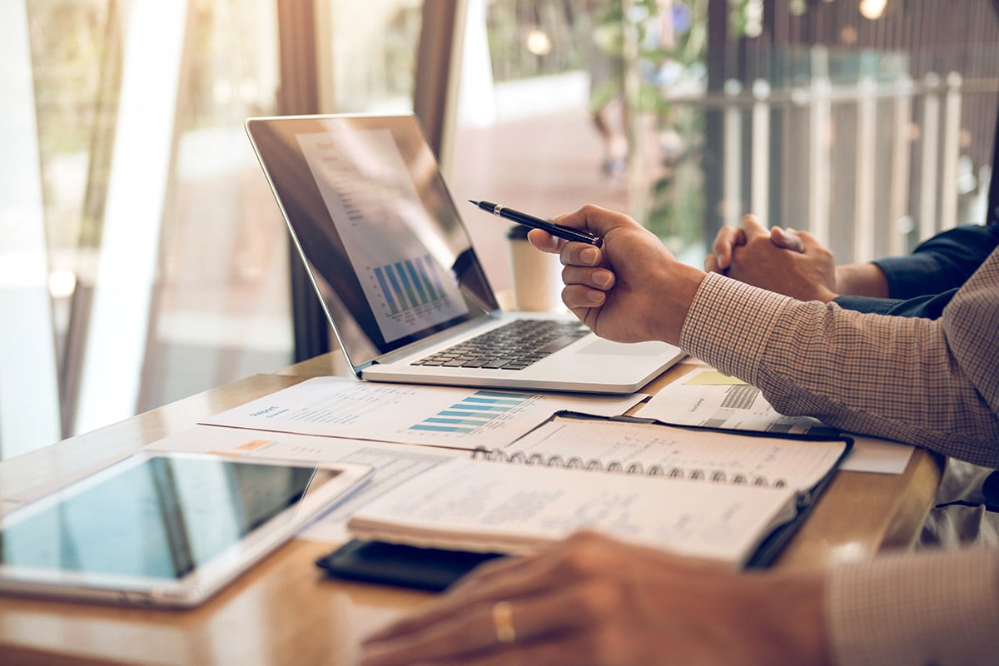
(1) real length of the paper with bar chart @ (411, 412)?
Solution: 0.329 m
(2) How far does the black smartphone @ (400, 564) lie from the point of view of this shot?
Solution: 0.818 m
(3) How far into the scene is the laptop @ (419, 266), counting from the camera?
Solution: 1.337 m
